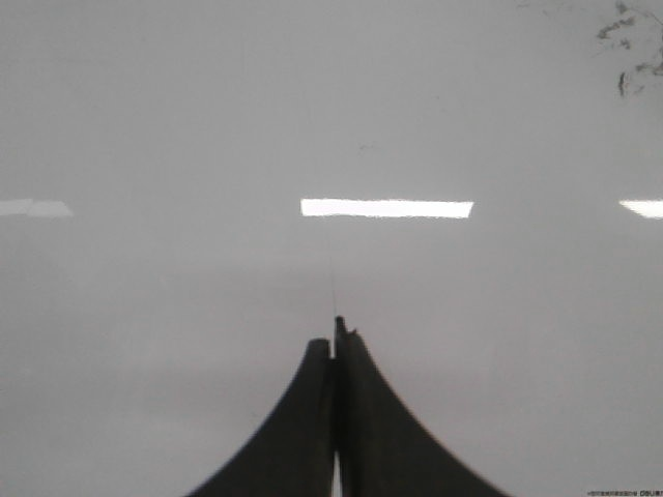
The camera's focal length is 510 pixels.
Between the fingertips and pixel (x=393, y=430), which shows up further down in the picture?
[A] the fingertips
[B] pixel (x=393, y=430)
B
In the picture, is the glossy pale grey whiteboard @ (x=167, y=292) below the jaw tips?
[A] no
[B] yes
A
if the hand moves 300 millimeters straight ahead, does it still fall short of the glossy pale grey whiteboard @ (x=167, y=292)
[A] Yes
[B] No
B
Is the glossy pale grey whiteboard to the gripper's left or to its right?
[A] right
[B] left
B
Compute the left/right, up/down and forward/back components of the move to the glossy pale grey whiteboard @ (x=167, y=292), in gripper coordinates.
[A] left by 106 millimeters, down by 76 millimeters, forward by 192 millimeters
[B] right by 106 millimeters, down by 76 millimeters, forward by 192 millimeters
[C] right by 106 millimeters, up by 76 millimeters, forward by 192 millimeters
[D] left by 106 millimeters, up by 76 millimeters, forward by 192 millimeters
A
